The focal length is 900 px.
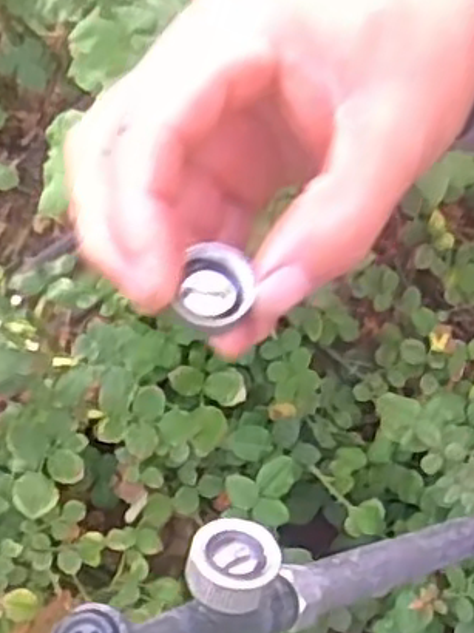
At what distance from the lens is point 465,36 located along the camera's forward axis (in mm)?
254

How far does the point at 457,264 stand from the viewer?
1.07m

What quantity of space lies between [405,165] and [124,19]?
1.299 ft

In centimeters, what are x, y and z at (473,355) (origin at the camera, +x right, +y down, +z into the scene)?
(29.4, 4.9, 110.0)

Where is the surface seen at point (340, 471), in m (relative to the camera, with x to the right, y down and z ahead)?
(0.122, 0.184, 1.042)

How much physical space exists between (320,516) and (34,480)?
37.8 cm

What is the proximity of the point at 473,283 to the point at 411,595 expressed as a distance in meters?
0.38

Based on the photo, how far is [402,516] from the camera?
3.584 feet

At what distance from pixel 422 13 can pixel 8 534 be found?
82.2cm

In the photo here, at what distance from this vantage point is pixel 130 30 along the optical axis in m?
0.59

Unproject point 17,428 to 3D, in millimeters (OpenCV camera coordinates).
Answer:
(-230, 120, 965)

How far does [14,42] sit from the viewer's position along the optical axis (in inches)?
45.36

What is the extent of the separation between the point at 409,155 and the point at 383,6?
37mm

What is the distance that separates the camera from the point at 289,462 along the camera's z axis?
99.8 cm

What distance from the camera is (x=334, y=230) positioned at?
0.23 meters

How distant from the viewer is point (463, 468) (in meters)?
0.91

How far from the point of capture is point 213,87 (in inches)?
8.72

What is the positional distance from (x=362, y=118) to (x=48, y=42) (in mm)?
991
